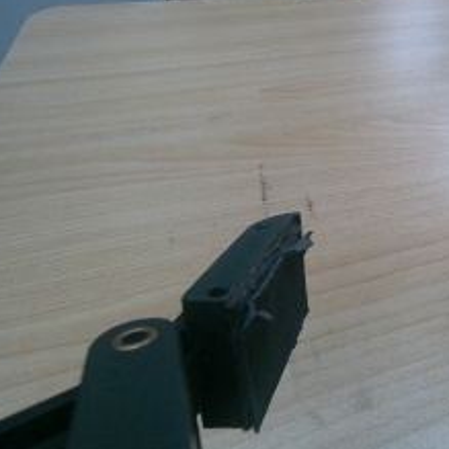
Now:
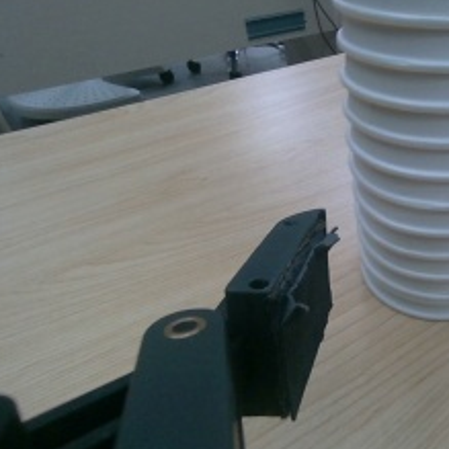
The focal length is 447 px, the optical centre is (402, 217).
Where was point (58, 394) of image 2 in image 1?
[394, 217]
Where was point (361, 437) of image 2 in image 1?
out of view
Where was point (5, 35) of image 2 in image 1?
out of view
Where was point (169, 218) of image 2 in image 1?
[447, 95]
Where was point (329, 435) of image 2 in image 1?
out of view
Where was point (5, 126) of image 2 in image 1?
[191, 1]
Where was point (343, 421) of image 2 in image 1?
out of view
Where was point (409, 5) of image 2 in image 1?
out of view
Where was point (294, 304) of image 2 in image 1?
on the gripper
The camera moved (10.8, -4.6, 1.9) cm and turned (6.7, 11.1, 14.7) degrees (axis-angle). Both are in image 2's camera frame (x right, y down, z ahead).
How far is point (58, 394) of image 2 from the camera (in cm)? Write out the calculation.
Same point in image 1: (394, 217)
Lens distortion: small
Without the rotation = (394, 217) rotated by (-6.7, -11.1, -14.7) degrees = (314, 283)
Disparity in x = 314 - 58 = 256 px
Pixels from centre = 314 - 402 = -88 px
Depth = (focal length * move right - pixels from centre * move ahead) / disparity = (447 * 10.8 - (-88) * 1.9) / 256 = (4827.6 - (-167.2)) / 256 = 4994.8 / 256 = 19.5 cm
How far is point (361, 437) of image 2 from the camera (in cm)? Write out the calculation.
Same point in image 1: out of view, so can't triangulate
Depth by eye: about 17.6 cm
